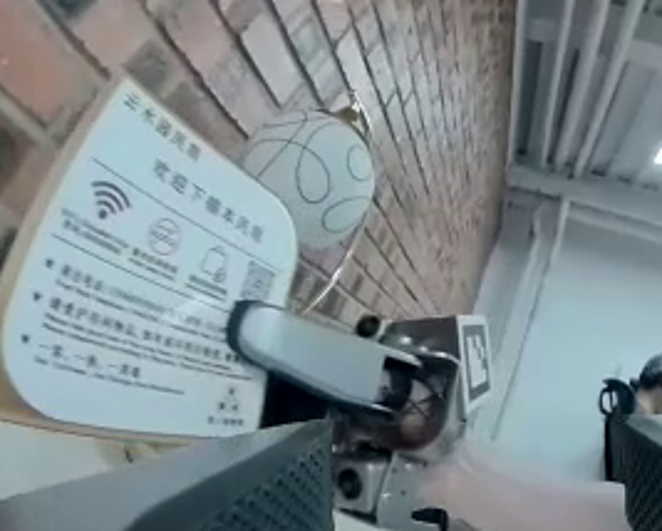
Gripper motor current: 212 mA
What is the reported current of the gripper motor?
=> 212 mA
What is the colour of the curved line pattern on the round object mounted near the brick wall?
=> The curved line pattern is dark, appearing black or dark grey.
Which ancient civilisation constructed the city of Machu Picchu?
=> The Inca civilisation.
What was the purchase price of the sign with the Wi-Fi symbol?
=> The price of the sign cannot be determined from the photo.
Along the viewing direction, how far away is the card stand near column 145, row 264?
=> It's about 146 mm away.
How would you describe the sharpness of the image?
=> Somewhat soft and blurry.
